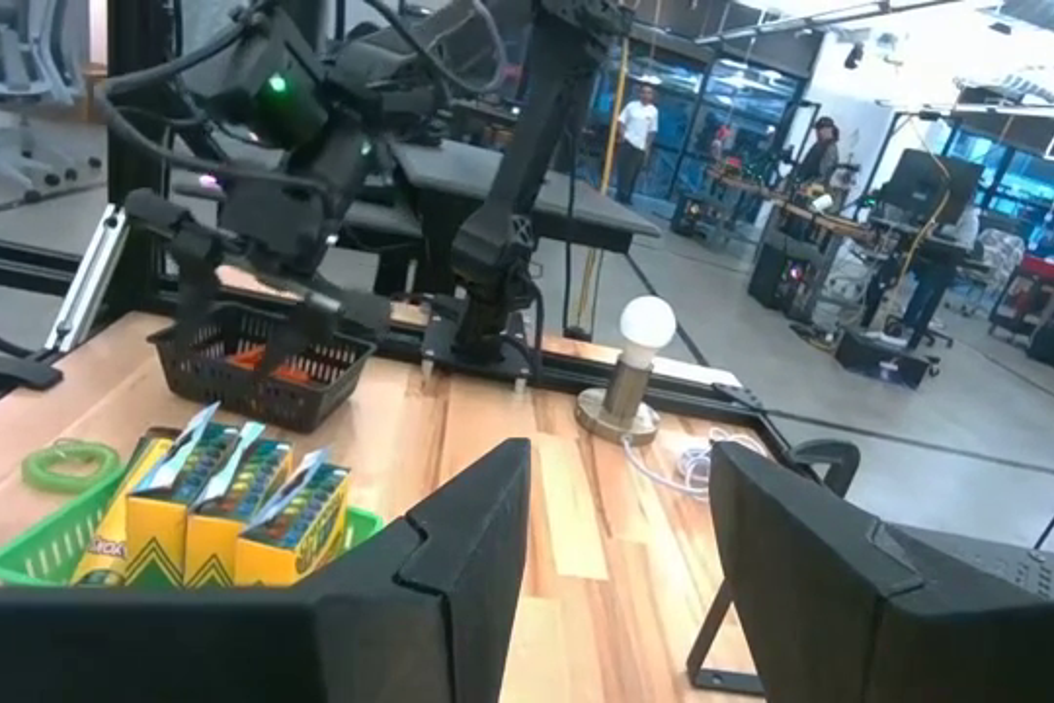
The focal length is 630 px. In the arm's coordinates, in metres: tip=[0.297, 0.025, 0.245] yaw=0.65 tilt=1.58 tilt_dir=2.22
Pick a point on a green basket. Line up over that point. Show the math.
Green basket: pixel (38, 559)
Going straight down, the gripper lands: below the image
Gap right in the image ≈ -0.230 m
Gap up in the image ≈ 0.161 m
Image right, in the arm's axes = (cos(yaw), sin(yaw)) = (cos(0.65), sin(0.65)) = (0.796, 0.605)
Image up, in the arm's axes = (-sin(yaw), cos(yaw)) = (-0.605, 0.796)
Move = gap right · image right + gap up · image up = -0.230 · (0.796, 0.605) + 0.161 · (-0.605, 0.796) = (-0.280, -0.011) m
New position = tip + move = (0.297, 0.025) + (-0.280, -0.011) = (0.017, 0.014) m
Length of the move = √((-0.280)² + (-0.011)²) = 0.280 m
Lined up to begin with (within 0.02 m)? 0.280 ≥ 0.02, so no
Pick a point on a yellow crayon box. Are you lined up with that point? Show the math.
Yellow crayon box: pixel (250, 477)
Going straight down, the gripper lands: below the image
Gap right in the image ≈ -0.140 m
Gap up in the image ≈ 0.183 m
Image right, in the arm's axes = (cos(yaw), sin(yaw)) = (cos(0.65), sin(0.65)) = (0.796, 0.605)
Image up, in the arm's axes = (-sin(yaw), cos(yaw)) = (-0.605, 0.796)
Move = gap right · image right + gap up · image up = -0.140 · (0.796, 0.605) + 0.183 · (-0.605, 0.796) = (-0.222, 0.061) m
New position = tip + move = (0.297, 0.025) + (-0.222, 0.061) = (0.075, 0.086) m
Length of the move = √((-0.222)² + 0.061²) = 0.230 m
Lined up (within 0.02 m)? 0.230 ≥ 0.02, so no
